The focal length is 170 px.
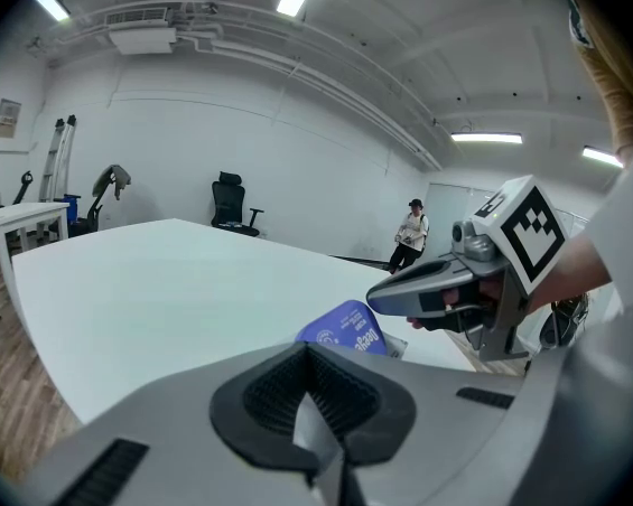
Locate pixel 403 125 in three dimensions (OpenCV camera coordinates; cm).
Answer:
(191.3, -276.2, 300.1)

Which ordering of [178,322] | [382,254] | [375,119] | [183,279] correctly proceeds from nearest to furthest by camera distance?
[178,322]
[183,279]
[375,119]
[382,254]

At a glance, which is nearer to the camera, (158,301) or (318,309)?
(158,301)

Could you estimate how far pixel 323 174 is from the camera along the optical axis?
285.3 cm

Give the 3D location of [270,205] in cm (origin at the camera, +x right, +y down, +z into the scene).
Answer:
(-73.7, -77.9, 263.2)

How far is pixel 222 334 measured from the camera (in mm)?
161

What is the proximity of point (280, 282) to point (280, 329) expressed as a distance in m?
0.135

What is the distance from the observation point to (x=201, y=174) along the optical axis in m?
2.008

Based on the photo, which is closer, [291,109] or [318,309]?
[318,309]

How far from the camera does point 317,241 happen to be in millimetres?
3244

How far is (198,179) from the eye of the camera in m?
2.017

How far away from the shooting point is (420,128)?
123.43 inches

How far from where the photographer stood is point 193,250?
1.151 feet

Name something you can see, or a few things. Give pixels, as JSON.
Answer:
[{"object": "lid", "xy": [343, 327]}]

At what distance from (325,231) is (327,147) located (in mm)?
1533

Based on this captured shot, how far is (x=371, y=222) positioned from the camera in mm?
3681

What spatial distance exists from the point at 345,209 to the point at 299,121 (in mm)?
1788

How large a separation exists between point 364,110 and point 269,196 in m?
2.182
